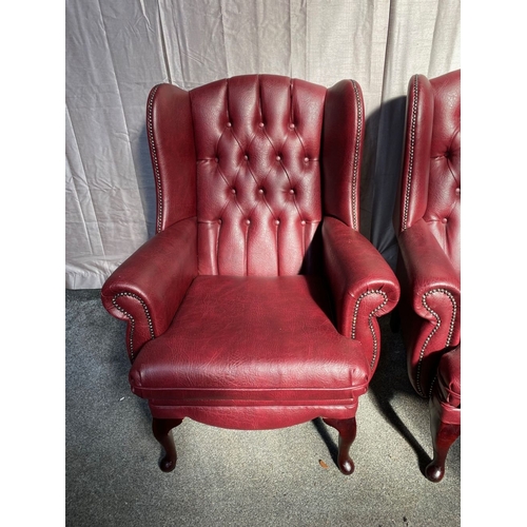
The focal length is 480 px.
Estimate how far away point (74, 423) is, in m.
1.368
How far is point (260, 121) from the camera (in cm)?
140.2
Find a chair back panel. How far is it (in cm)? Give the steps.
Location: (445, 166)
Opposite edges: (445, 75), (455, 269)
Apparent size = sqrt((455 - 445)^2 + (269 - 75)^2) = 194 px
True size ≈ 55.8 cm
Depth = focal length * true size / apparent size = 480 * 55.8 / 194 = 138.1 cm
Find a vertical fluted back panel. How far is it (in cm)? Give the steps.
Location: (257, 174)
Opposite edges: (253, 273), (261, 75)
Apparent size = sqrt((261 - 253)^2 + (273 - 75)^2) = 198 px
True size ≈ 59.2 cm
Depth = focal length * true size / apparent size = 480 * 59.2 / 198 = 143.5 cm
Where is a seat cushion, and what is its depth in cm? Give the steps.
Location: (252, 347)
Opposite edges: (140, 351), (359, 343)
Apparent size = sqrt((359 - 140)^2 + (351 - 343)^2) = 219 px
True size ≈ 48.8 cm
Depth = focal length * true size / apparent size = 480 * 48.8 / 219 = 107.0 cm
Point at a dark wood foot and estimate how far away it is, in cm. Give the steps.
Location: (440, 444)
Opposite edges: (432, 402), (436, 482)
Apparent size = sqrt((436 - 432)^2 + (482 - 402)^2) = 80 px
True size ≈ 19.0 cm
Depth = focal length * true size / apparent size = 480 * 19.0 / 80 = 114.0 cm
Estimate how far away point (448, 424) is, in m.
1.097
